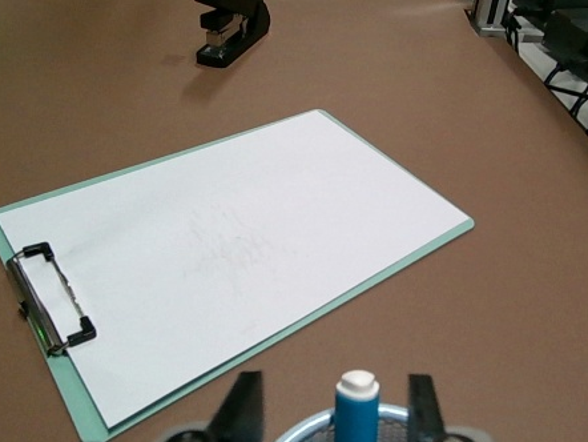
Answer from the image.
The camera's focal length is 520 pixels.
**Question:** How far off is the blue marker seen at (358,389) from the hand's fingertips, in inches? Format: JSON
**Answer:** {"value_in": 0.4}

